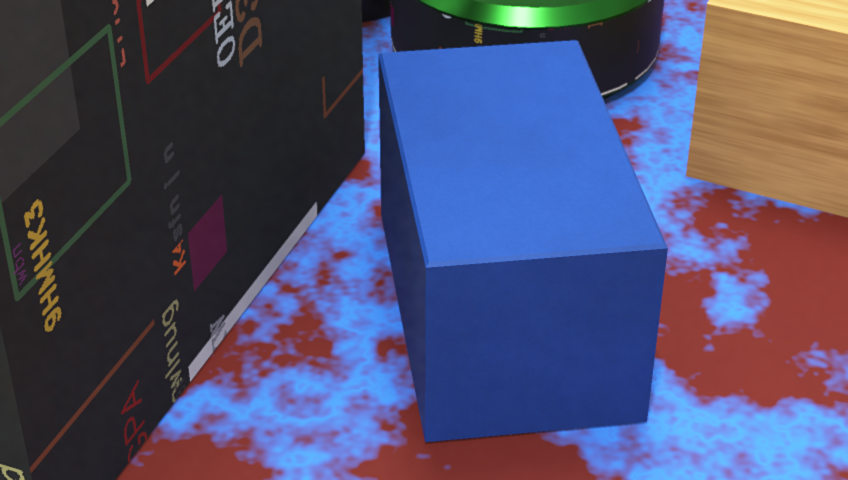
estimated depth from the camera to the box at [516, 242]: 33 centimetres
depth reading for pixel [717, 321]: 39 centimetres
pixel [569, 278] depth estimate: 33 centimetres
